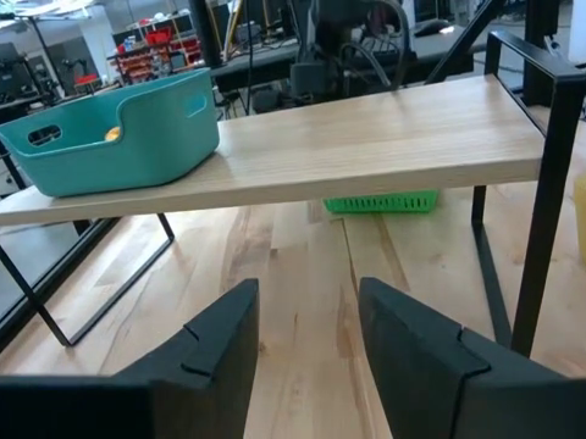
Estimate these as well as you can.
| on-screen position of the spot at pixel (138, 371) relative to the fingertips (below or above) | below |
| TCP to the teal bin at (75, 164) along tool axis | 0.176 meters |
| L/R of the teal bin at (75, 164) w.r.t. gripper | left |
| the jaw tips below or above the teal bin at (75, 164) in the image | below |
